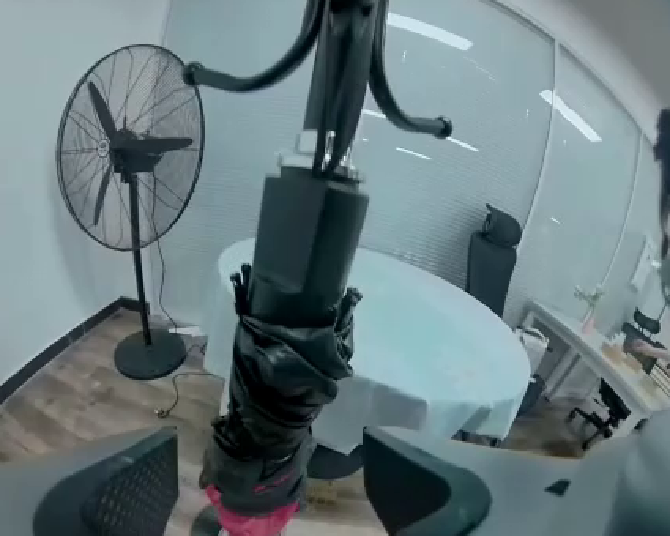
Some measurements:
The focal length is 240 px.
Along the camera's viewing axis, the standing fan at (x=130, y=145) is 63.9 cm out.
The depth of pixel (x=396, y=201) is 125.8 cm.
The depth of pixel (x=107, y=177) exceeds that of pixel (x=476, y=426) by 30.3 cm.
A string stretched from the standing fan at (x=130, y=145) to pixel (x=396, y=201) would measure 120.3 cm.
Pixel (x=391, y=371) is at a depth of 36.8 cm.
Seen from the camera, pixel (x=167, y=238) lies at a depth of 125.7 cm.
